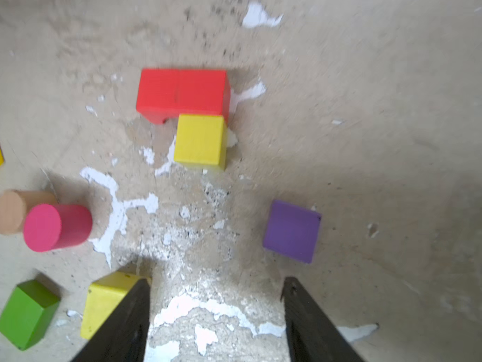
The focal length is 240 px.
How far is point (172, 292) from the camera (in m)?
0.166
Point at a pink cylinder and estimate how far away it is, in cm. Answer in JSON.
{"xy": [57, 227], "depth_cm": 15.5}
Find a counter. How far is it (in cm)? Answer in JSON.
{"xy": [426, 130], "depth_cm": 15.8}
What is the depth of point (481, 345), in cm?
13.4
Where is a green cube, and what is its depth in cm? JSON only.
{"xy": [27, 313], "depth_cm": 16.4}
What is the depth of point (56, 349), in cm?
17.2
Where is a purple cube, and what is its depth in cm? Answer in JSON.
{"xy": [293, 230], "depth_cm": 14.6}
